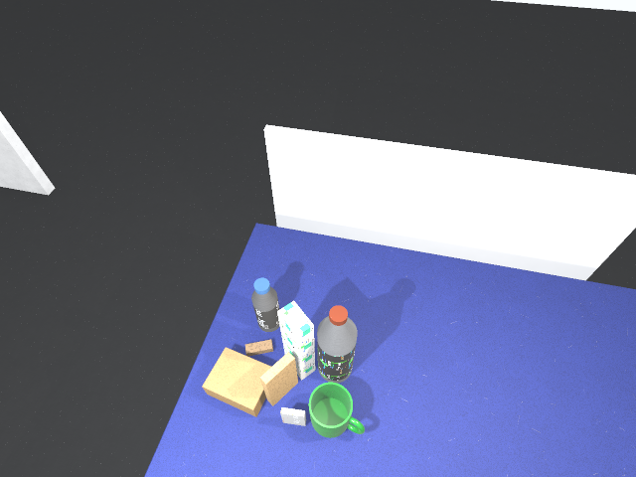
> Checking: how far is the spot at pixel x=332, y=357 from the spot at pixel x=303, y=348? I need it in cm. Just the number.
5.3
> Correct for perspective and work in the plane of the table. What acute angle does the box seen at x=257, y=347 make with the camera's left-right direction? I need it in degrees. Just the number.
12
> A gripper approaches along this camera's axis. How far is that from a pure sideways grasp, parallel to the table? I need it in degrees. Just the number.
51
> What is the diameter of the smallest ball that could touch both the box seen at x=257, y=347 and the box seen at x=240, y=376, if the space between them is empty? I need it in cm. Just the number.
1.3
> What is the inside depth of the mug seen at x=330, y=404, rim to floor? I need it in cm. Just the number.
7.2
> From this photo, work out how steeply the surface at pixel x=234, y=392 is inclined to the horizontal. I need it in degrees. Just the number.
0
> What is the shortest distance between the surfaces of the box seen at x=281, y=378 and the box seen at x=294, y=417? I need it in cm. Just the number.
2.9
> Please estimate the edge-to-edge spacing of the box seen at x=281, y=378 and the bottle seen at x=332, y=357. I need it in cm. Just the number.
4.6
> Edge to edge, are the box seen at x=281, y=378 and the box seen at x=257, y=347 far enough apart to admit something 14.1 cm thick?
no
